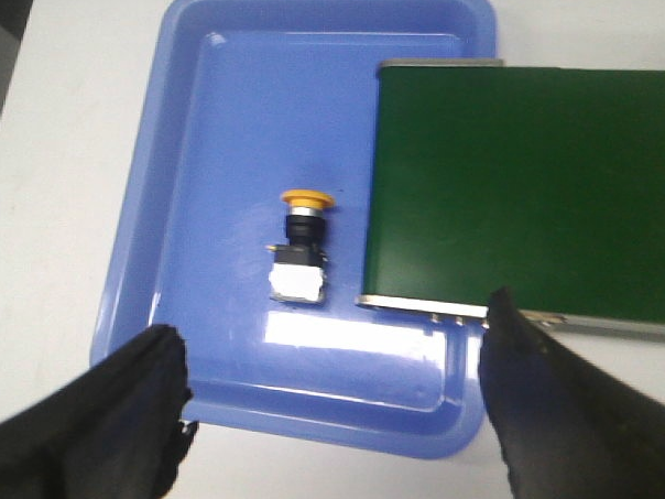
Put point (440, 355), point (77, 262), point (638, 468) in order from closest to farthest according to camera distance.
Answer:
1. point (638, 468)
2. point (440, 355)
3. point (77, 262)

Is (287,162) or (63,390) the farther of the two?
(287,162)

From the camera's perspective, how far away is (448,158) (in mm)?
328

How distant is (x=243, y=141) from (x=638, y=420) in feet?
1.269

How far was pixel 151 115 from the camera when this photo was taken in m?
0.418

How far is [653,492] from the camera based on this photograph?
64 mm

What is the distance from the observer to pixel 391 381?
14.36 inches

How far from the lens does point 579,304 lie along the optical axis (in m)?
0.295

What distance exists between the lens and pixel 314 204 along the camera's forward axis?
0.372 m

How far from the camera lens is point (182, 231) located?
417 mm

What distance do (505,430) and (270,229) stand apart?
314mm

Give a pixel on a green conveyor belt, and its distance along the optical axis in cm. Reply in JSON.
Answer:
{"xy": [530, 188], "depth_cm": 31.5}

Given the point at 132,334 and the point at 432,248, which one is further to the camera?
the point at 132,334

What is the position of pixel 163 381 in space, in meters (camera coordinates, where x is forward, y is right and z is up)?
(0.102, -0.031, -0.025)

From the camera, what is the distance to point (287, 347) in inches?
15.04

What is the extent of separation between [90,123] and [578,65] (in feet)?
1.280

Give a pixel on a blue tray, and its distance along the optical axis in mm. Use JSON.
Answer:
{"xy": [166, 155], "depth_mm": 421}

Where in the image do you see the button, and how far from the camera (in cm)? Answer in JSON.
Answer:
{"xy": [298, 246], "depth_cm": 36.7}

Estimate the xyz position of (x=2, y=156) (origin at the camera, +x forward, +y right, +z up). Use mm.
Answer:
(464, -283, 79)

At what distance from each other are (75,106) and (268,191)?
0.195m
